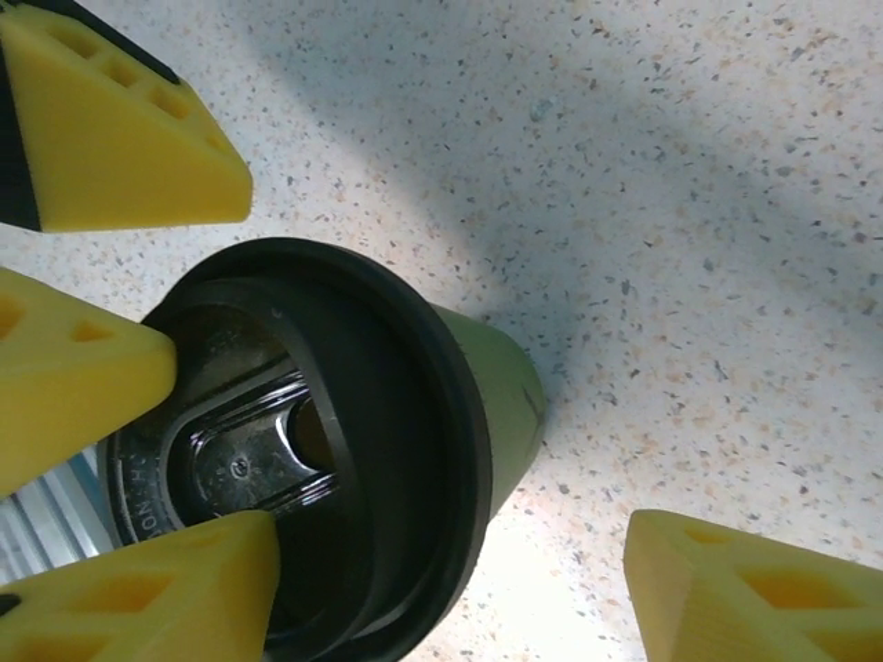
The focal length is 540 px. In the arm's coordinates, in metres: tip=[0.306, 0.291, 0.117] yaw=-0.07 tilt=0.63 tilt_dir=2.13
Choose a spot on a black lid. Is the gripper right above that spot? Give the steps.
Black lid: pixel (414, 414)
Where the gripper would land: (458, 531)
Gap right in the picture ~ -0.008 m
Gap up in the picture ~ 0.022 m
Picture right, in the arm's axes = (cos(yaw), sin(yaw)) = (cos(-0.07), sin(-0.07)) = (0.998, -0.070)
Picture up, in the arm's axes = (-sin(yaw), cos(yaw)) = (0.070, 0.998)
Move = gap right * picture right + gap up * picture up = -0.008 * (0.998, -0.070) + 0.022 * (0.070, 0.998) = (-0.006, 0.023) m
Goal = tip + move = (0.306, 0.291) + (-0.006, 0.023) = (0.300, 0.314) m
Length of the move = sqrt((-0.006)**2 + 0.023**2) = 0.024 m
Lined up (within 0.02 m)? 0.024 >= 0.02, so no
